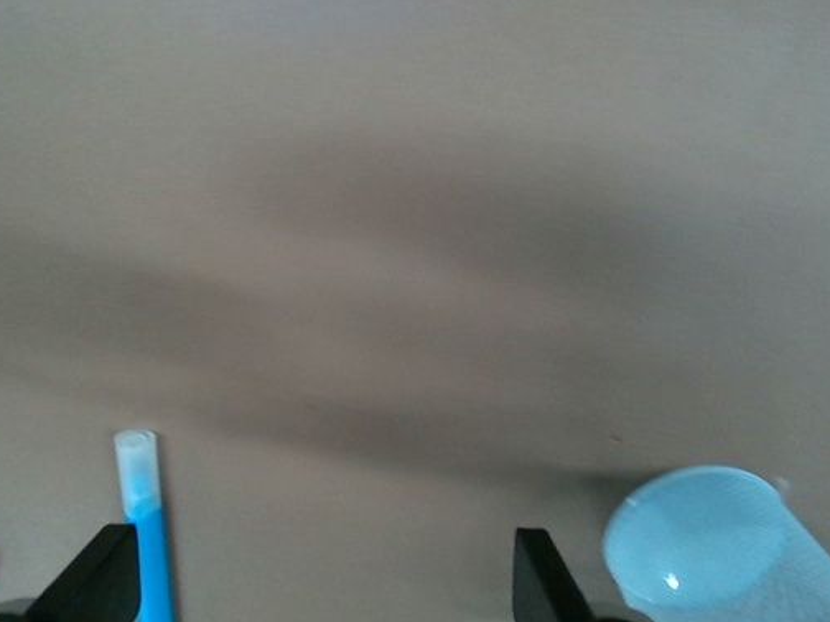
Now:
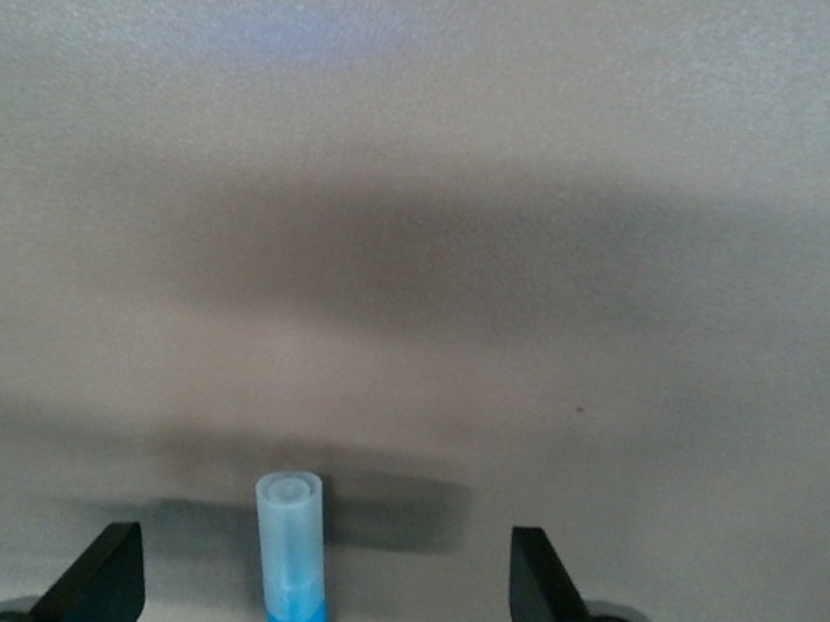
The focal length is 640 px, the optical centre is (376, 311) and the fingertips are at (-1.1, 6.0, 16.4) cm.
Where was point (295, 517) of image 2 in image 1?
[137, 456]
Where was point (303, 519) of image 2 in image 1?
[143, 457]
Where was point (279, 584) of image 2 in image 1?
[129, 495]
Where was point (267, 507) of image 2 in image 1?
[120, 450]
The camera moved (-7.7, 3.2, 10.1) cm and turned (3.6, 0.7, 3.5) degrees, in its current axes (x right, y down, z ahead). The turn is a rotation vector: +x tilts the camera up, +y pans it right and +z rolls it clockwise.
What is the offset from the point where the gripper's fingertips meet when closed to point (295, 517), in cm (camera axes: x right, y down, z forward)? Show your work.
In image 1: (137, 456)
Lens distortion: small
Without the rotation = (137, 456) rotated by (-3.6, -0.7, -3.5) degrees = (135, 515)
Disparity in x = 135 - 295 = -160 px
Pixels from centre = 135 - 376 = -241 px
Depth = (focal length * move right - pixels from centre * move ahead) / disparity = (640 * (-7.7) - (-241) * 10.1) / (-160) = (-4928 - (-2434.1)) / (-160) = -2493.9 / (-160) = 15.6 cm
Right of the camera = (x - centre x) * depth / focal length = (295 - 376) * 15.6 / 640 = -2.0 cm
Down from the camera = (y - centre y) * depth / focal length = (517 - 311) * 15.6 / 640 = 5.0 cm
From the fingertips = (right, down, depth) - fingertips = (-2.0, 5.0, 15.6) - (-1.1, 6.0, 16.4) = (-0.9, -1.0, -0.8) cm
Would closing now pinch that exact spot? maybe
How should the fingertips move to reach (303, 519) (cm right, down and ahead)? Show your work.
In image 1: (143, 457)
Lens distortion: small
Without the rotation = (143, 457) rotated by (-3.6, -0.7, -3.5) degrees = (141, 515)
Disparity in x = 141 - 303 = -162 px
Pixels from centre = 141 - 376 = -235 px
Depth = (focal length * move right - pixels from centre * move ahead) / disparity = (640 * (-7.7) - (-235) * 10.1) / (-162) = (-4928 - (-2373.5)) / (-162) = -2554.5 / (-162) = 15.8 cm
Right of the camera = (x - centre x) * depth / focal length = (303 - 376) * 15.8 / 640 = -1.8 cm
Down from the camera = (y - centre y) * depth / focal length = (519 - 311) * 15.8 / 640 = 5.1 cm
From the fingertips = (right, down, depth) - fingertips = (-1.8, 5.1, 15.8) - (-1.1, 6.0, 16.4) = (-0.7, -0.9, -0.6) cm
Would closing now pinch that exact spot? yes
